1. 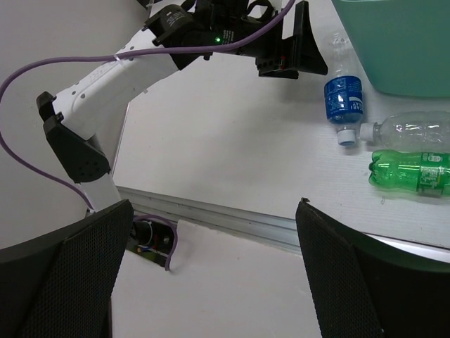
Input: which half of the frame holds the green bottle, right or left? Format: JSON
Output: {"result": "right"}
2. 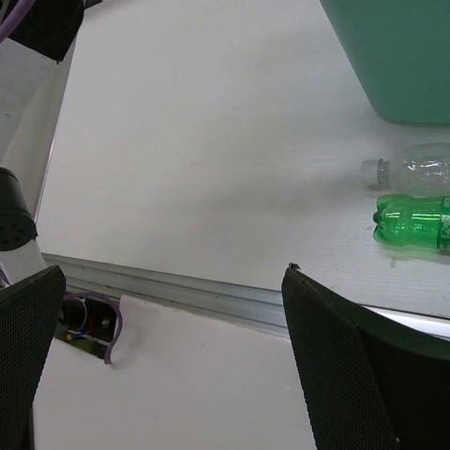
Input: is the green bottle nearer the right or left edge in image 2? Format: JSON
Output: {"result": "right"}
